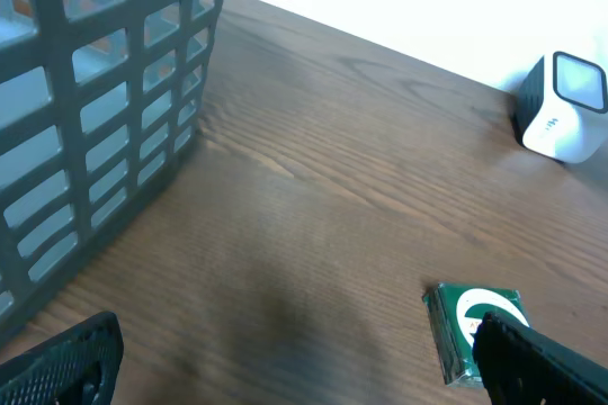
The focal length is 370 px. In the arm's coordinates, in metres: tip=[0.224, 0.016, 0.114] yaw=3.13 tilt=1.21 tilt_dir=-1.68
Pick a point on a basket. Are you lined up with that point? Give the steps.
Basket: at (70, 78)
Where the gripper would land if lowered vertically: below the image
Error right in the image ≈ -0.081 m
Error up in the image ≈ 0.071 m
Image right, in the arm's axes = (cos(yaw), sin(yaw)) = (cos(3.13), sin(3.13)) = (-1.000, 0.012)
Image up, in the arm's axes = (-sin(yaw), cos(yaw)) = (-0.012, -1.000)
Move = error right × image right + error up × image up = -0.081 × (-1.000, 0.012) + 0.071 × (-0.012, -1.000) = (0.080, -0.072) m
Goal = tip + move = (0.224, 0.016) + (0.080, -0.072) = (0.304, -0.056) m
Distance to move = √(0.080² + (-0.072)²) = 0.108 m
Lined up (within 0.02 m)? 0.108 ≥ 0.02, so no
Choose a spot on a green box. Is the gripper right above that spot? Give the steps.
Green box: at (459, 303)
Where the gripper would land if lowered vertically: below the image
Error right in the image ≈ 0.141 m
Error up in the image ≈ 0.078 m
Image right, in the arm's axes = (cos(yaw), sin(yaw)) = (cos(3.13), sin(3.13)) = (-1.000, 0.012)
Image up, in the arm's axes = (-sin(yaw), cos(yaw)) = (-0.012, -1.000)
Move = error right × image right + error up × image up = 0.141 × (-1.000, 0.012) + 0.078 × (-0.012, -1.000) = (-0.142, -0.076) m
Goal = tip + move = (0.224, 0.016) + (-0.142, -0.076) = (0.082, -0.060) m
Distance to move = √((-0.142)² + (-0.076)²) = 0.161 m
Lined up (within 0.02 m)? 0.161 ≥ 0.02, so no
